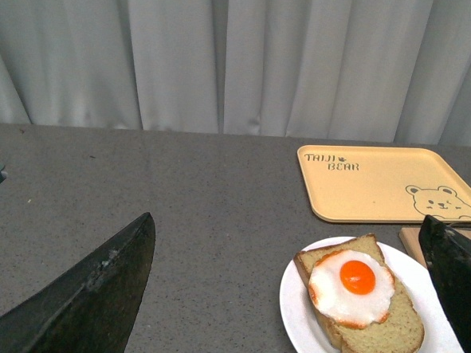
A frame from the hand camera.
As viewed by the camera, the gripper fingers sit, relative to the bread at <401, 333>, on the left.
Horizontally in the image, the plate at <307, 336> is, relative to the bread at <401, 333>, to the left.
